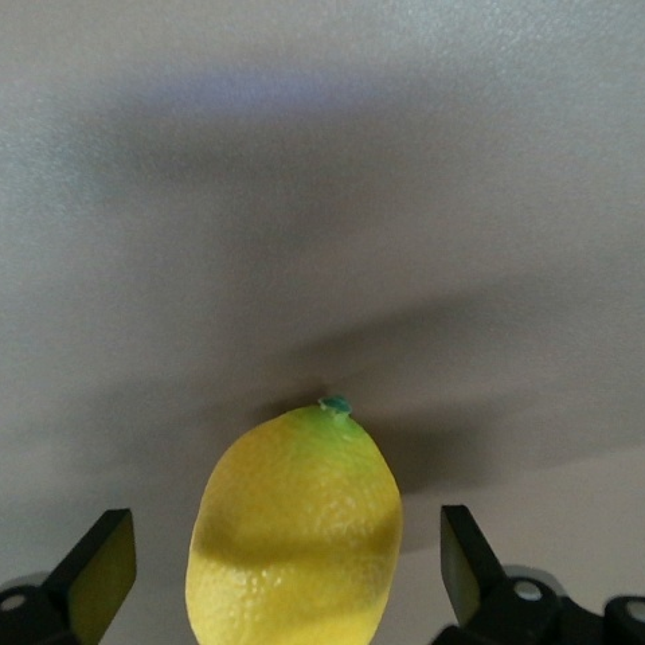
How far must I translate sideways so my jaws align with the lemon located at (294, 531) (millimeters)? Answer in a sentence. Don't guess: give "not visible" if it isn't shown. The left/right displacement of the lemon located at (294, 531) relative to the tool tip is 3 mm to the right.
